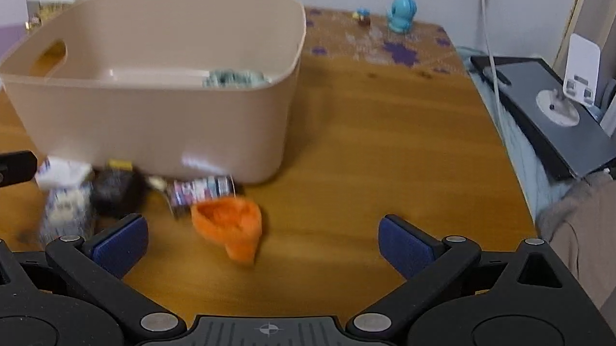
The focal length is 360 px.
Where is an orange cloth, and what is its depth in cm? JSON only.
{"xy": [231, 221], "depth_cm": 27.6}
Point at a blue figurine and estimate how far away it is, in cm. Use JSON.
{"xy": [403, 9], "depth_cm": 55.8}
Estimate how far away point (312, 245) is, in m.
0.281
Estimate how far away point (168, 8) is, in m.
0.408
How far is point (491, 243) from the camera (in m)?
0.274
